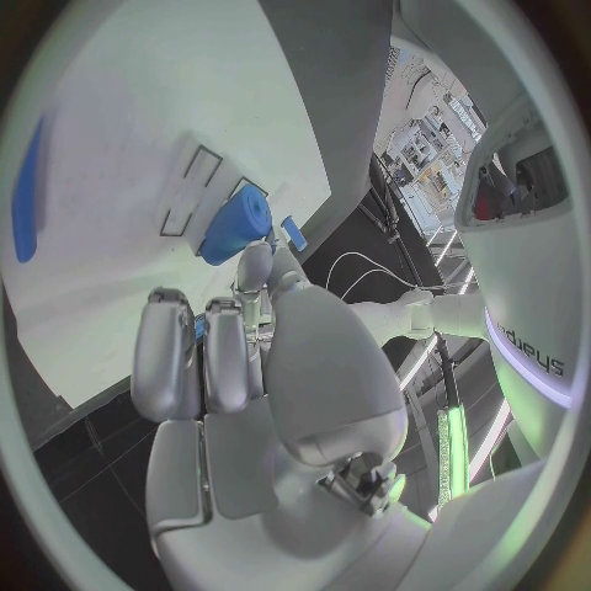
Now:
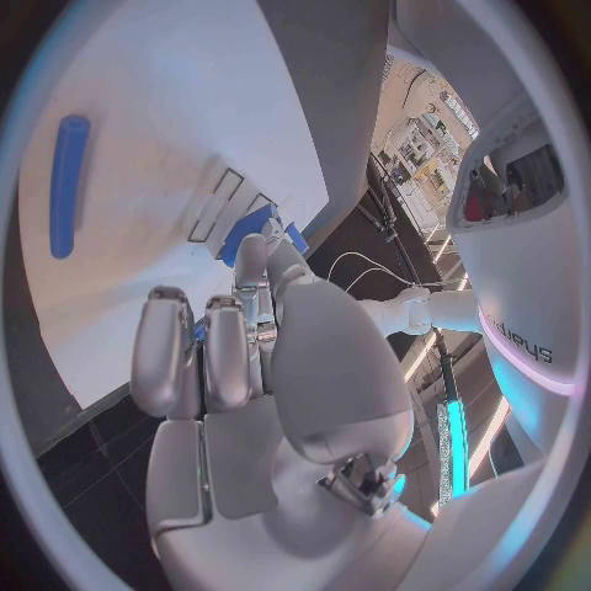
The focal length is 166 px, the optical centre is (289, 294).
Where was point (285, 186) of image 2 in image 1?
[277, 175]
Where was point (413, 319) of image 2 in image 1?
[415, 323]
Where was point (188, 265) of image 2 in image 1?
[168, 262]
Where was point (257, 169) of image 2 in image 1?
[242, 152]
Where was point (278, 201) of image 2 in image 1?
[271, 189]
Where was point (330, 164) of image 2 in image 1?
[330, 154]
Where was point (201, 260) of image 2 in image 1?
[182, 256]
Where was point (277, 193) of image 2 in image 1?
[270, 181]
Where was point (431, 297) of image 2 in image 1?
[434, 300]
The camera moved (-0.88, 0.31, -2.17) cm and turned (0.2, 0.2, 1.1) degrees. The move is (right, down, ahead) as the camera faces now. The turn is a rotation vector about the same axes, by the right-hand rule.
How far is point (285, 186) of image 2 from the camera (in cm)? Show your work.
Match in image 1: (277, 175)
Lens distortion: too large to triangulate
Depth ≈ 16.7 cm
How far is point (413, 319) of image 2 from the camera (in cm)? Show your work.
Match in image 1: (415, 323)
Lens distortion: too large to triangulate
Depth ≈ 40.6 cm
